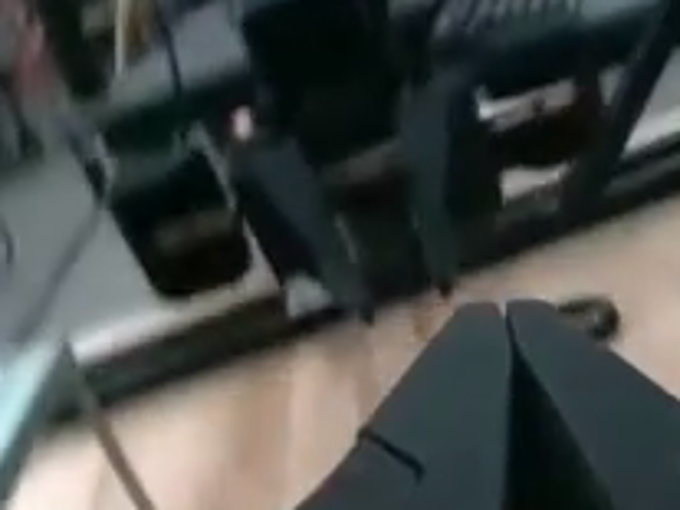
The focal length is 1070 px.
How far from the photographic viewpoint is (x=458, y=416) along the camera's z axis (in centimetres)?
7.9

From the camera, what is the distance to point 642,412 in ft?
0.26

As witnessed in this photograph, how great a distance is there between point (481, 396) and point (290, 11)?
1.030 ft

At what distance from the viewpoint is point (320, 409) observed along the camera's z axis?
67.0 cm

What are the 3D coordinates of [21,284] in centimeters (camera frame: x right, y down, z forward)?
(-121.2, 10.4, 418.5)

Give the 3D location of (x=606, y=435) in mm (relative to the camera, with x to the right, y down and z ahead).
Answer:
(19, 13, 76)

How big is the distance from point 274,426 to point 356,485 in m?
0.61

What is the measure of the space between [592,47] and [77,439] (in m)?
0.63

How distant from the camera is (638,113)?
2.408 feet

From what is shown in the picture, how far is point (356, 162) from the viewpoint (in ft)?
1.33

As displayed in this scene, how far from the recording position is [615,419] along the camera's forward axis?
78 mm

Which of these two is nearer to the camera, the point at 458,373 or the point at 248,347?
the point at 458,373

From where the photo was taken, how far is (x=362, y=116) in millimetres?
404

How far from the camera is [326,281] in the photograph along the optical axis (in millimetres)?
357

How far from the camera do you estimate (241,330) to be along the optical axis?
0.80m

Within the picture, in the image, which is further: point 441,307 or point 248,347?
point 248,347

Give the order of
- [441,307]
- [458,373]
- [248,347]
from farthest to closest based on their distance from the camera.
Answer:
[248,347]
[441,307]
[458,373]

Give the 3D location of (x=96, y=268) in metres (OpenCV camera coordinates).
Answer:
(-0.884, 0.040, 3.994)

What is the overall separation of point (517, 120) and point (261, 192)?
10.5 cm

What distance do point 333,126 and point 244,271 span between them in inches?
2.87

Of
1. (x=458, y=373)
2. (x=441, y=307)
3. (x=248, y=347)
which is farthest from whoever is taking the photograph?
(x=248, y=347)

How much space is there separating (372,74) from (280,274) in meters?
0.08
